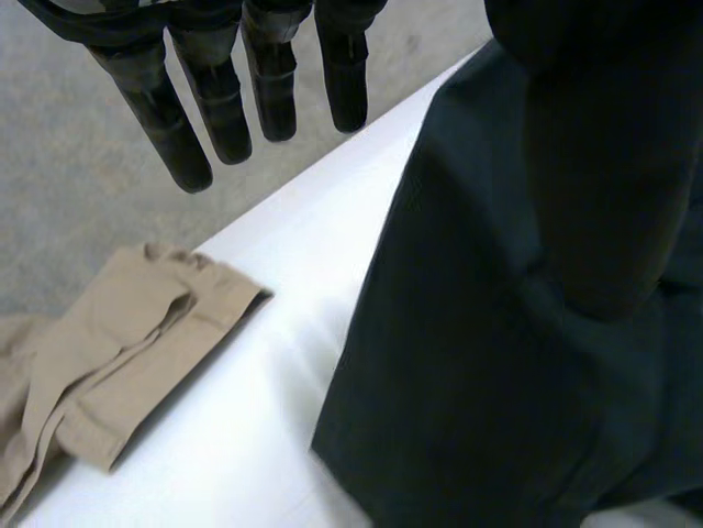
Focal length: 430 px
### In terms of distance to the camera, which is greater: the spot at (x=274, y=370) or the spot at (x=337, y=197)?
the spot at (x=337, y=197)

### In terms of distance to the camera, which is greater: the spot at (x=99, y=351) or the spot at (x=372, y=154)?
the spot at (x=372, y=154)

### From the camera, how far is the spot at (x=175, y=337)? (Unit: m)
about 0.368 metres

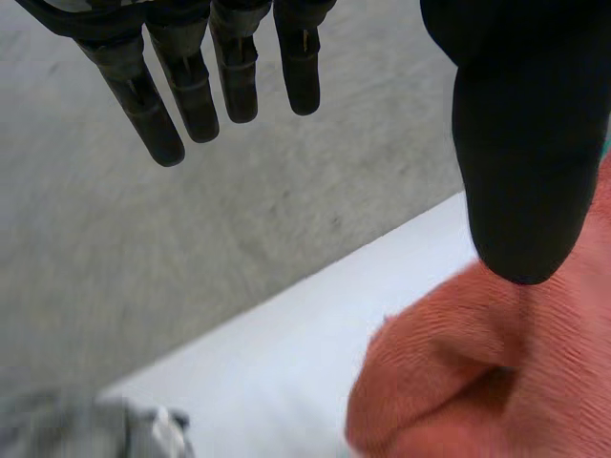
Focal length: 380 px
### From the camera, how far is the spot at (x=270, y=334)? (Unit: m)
about 0.553 metres

